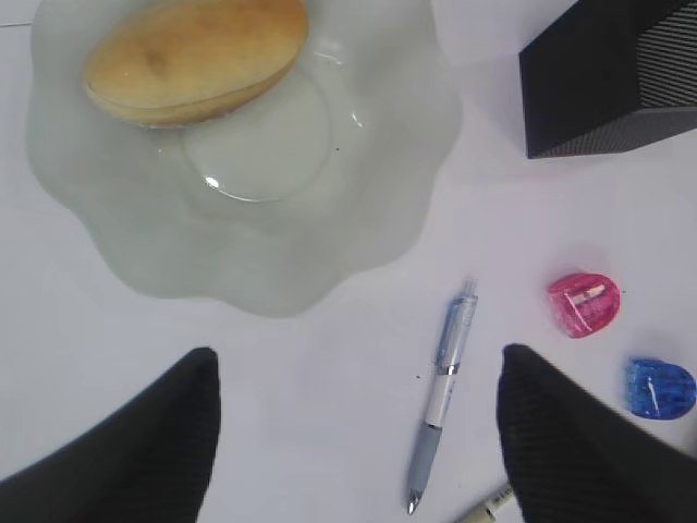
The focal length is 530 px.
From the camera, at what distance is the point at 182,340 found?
317 mm

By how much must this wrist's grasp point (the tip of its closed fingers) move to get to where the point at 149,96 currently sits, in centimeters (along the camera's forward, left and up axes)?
(13.6, 9.7, 10.2)

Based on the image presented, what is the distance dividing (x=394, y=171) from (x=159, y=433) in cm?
24.1

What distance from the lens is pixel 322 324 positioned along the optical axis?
32.9 cm

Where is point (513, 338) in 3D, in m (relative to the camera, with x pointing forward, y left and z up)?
(0.345, -0.105, -0.061)

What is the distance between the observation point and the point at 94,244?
29.0 cm

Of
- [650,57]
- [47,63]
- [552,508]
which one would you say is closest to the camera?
[552,508]

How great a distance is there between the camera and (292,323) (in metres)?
0.326

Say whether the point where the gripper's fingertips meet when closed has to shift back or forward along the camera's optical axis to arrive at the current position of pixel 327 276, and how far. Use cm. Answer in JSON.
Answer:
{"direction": "forward", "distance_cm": 20.9}

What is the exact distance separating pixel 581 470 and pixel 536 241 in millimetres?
284

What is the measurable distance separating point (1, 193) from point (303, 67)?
0.613ft

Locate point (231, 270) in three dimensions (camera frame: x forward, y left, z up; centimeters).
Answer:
(31.9, 7.0, -1.6)

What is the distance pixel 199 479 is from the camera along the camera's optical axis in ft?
0.349

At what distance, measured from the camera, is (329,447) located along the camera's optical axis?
0.326 m

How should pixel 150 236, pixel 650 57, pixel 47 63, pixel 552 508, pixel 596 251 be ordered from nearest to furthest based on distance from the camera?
1. pixel 552 508
2. pixel 47 63
3. pixel 150 236
4. pixel 650 57
5. pixel 596 251

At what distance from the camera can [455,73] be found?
0.344 metres

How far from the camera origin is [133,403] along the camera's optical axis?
93 millimetres

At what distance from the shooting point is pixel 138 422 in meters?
0.086

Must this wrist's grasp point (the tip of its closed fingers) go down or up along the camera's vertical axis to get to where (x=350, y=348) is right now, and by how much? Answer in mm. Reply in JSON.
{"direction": "down", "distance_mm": 33}

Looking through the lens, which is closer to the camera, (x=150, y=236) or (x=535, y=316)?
(x=150, y=236)

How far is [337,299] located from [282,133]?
0.106 metres

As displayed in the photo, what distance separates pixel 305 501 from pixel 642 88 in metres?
0.287

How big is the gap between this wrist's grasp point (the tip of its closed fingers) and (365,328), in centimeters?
21.3

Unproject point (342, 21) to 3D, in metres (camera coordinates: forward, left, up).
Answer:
(0.314, 0.004, 0.130)

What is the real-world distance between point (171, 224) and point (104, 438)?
23.3cm

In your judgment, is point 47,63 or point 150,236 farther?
point 150,236
